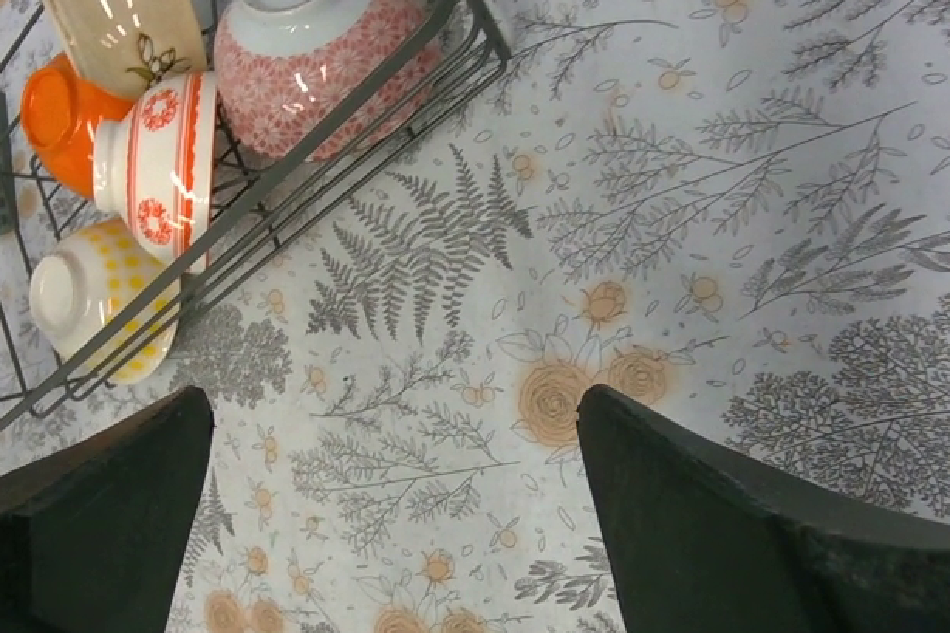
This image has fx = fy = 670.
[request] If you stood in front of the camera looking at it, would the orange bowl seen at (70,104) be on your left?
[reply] No
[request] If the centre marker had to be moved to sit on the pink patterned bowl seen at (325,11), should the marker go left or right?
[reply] Left
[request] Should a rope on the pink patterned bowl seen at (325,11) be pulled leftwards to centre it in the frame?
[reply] No
